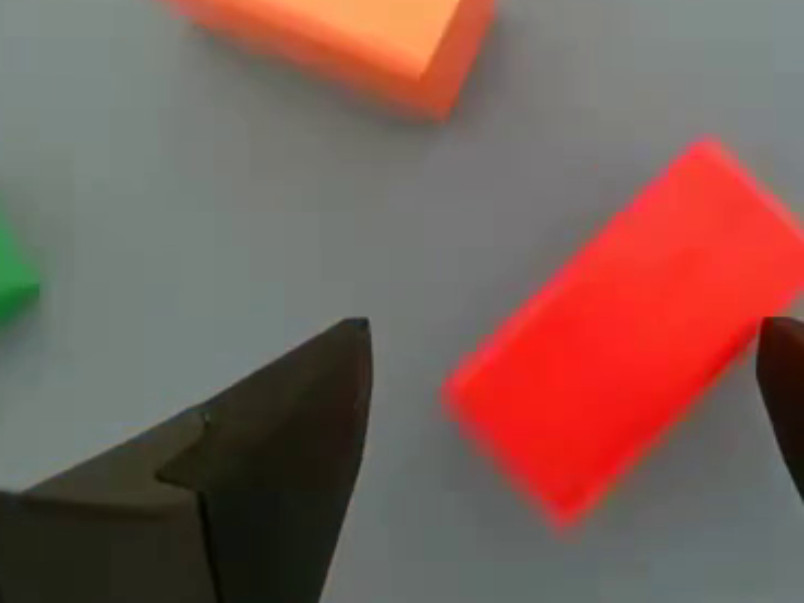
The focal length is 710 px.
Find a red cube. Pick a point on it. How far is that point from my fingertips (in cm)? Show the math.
Where the fingertips would meet: at (563, 346), depth ≈ 10.9 cm
Red cube: at (593, 370), depth ≈ 11.0 cm
Forward = object depth - fingertip depth = 11.0 - 10.9 = 0.1 cm
Right of the fingertips ≈ 0.5 cm
Down from the fingertips ≈ 0.4 cm
Straight-line distance = √(forward² + right² + down²) = √(0.1² + 0.5² + 0.4²) = 0.6 cm
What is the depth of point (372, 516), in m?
0.136
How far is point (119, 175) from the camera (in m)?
0.148
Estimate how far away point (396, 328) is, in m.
0.142
